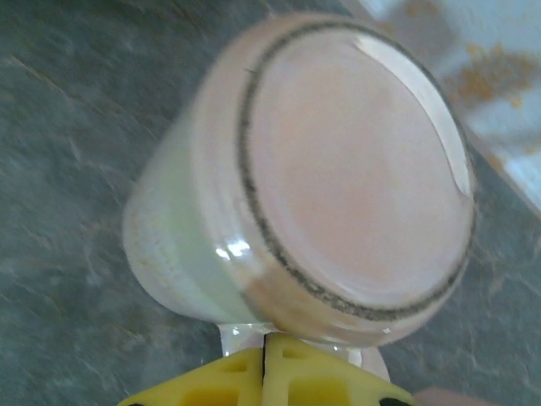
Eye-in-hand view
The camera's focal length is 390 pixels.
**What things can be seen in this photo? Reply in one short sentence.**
A pale glossy mug, yellow gripper fingers, a dark grey marbled surface and a whitish area with orange-brown patches are in view.

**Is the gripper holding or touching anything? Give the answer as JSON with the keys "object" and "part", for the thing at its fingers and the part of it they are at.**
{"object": "mug", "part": "handle"}

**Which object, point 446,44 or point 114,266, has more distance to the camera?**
Point 446,44.

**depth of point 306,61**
8.7 cm.

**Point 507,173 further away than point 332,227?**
Yep.

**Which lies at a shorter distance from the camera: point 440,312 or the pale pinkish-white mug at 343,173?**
The pale pinkish-white mug at 343,173.

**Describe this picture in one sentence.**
A close-up shows a shiny, pale mug lying on its side on a dark grey marbled surface, with its base facing the camera and yellow gripper fingers by its handle.

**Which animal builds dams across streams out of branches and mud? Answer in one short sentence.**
Beavers build dams across streams out of branches and mud.

